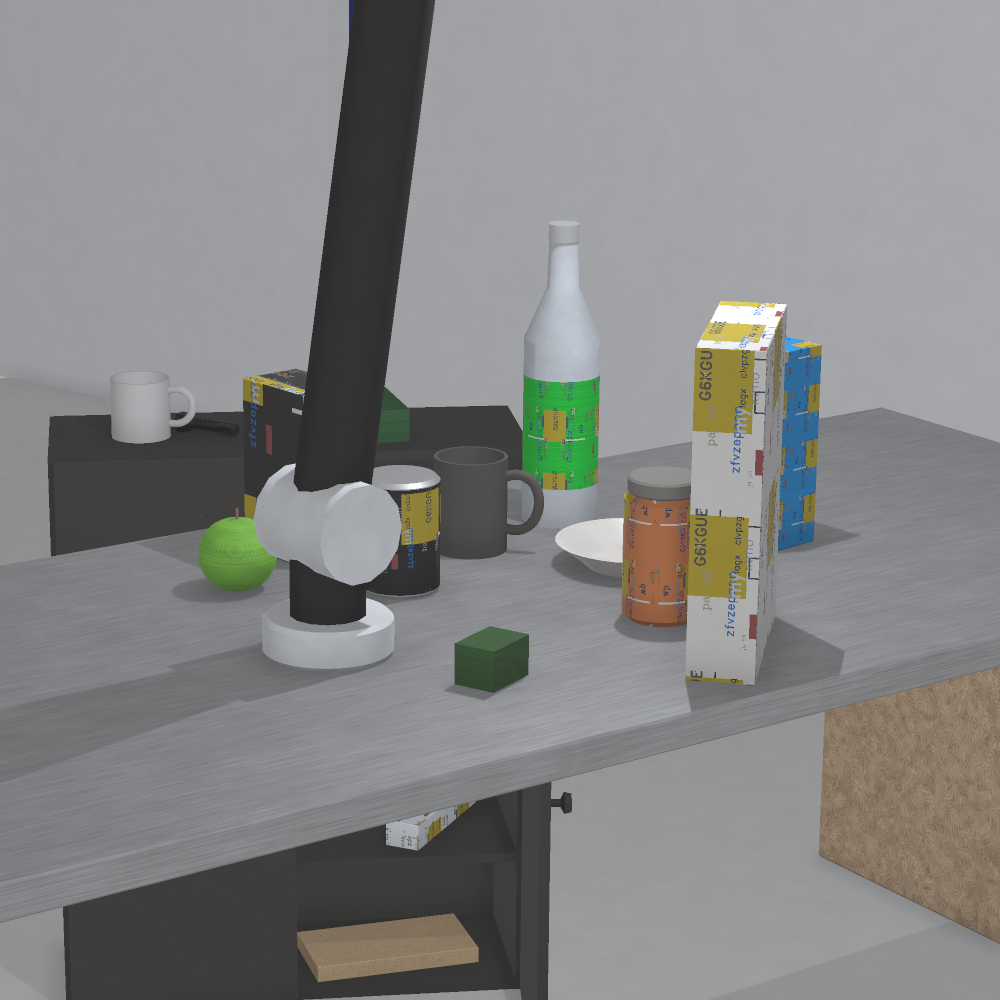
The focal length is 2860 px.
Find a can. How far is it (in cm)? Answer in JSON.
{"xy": [416, 536], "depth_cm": 260.2}
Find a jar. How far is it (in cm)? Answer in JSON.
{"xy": [656, 546], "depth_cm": 252.5}
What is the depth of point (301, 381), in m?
2.72
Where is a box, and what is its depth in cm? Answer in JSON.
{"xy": [735, 491], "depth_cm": 236.0}
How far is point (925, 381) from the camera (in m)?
5.81
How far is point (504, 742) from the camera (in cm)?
226.8
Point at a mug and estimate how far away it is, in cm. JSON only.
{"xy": [479, 502], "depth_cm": 272.8}
